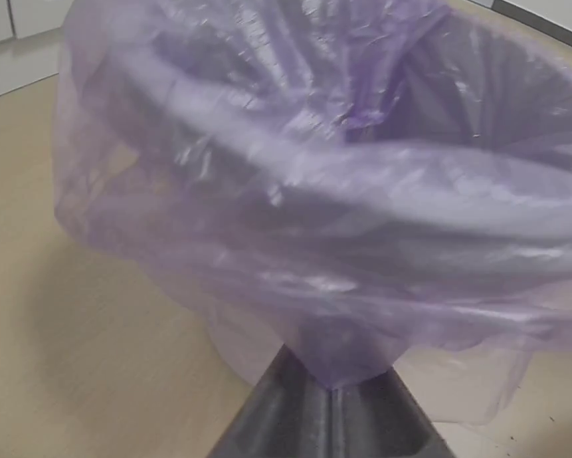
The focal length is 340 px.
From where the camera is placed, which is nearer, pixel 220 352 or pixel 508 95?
pixel 508 95

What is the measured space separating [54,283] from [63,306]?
2.5cm

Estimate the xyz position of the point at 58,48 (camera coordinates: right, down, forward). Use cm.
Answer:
(-38.0, -26.6, 45.6)

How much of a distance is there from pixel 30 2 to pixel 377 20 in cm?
50.2

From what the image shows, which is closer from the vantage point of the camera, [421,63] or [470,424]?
[421,63]

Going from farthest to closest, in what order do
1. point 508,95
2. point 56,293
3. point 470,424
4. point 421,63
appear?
point 56,293
point 470,424
point 421,63
point 508,95

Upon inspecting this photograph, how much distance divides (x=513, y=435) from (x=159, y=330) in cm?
30.3

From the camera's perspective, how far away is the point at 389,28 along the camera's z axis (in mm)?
181

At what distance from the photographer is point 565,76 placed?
129 mm

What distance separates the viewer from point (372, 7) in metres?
0.175

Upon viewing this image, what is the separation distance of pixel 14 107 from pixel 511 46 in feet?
1.972

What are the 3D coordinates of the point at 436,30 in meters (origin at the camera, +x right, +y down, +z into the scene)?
(0.093, -0.120, 0.176)

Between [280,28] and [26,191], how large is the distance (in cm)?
33.6

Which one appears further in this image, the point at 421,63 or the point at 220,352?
the point at 220,352

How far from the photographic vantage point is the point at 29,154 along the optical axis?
0.369 meters

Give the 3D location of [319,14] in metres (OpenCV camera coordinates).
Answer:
(0.017, -0.123, 0.173)

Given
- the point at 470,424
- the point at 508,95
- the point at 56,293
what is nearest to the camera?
the point at 508,95

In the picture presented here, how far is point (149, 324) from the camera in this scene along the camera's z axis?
27.6 centimetres

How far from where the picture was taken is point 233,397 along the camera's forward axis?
0.821ft

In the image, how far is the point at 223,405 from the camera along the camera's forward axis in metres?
0.246

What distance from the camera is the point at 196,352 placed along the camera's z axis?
268 millimetres

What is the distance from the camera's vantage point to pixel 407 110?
0.198 meters
